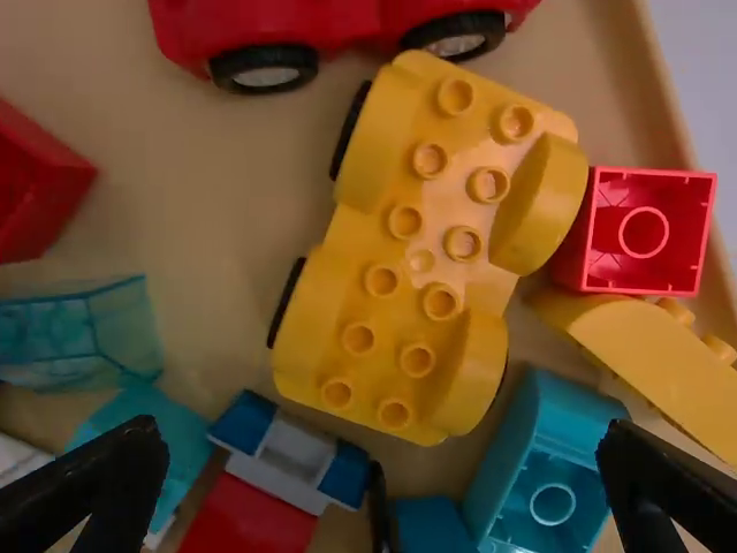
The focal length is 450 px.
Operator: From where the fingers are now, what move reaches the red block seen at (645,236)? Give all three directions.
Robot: 71 millimeters right, 31 millimeters up and 42 millimeters forward.
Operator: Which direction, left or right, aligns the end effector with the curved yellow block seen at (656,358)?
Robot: My answer: right.
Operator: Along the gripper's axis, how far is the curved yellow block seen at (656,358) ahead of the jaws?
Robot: That'd be 21 millimeters.
